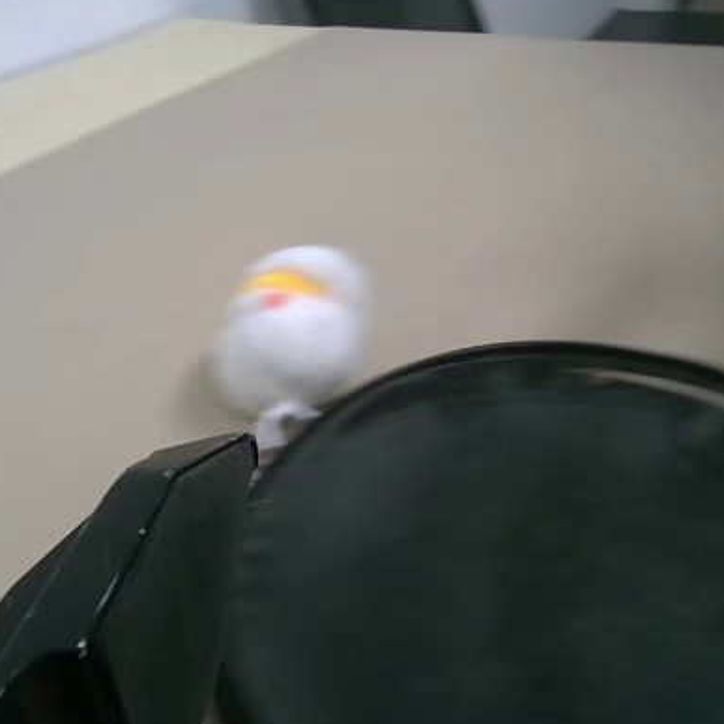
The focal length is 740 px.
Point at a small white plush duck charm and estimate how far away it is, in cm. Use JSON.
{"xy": [290, 341], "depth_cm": 25.2}
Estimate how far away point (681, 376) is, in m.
0.257
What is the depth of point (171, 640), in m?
0.071
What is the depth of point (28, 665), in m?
0.057
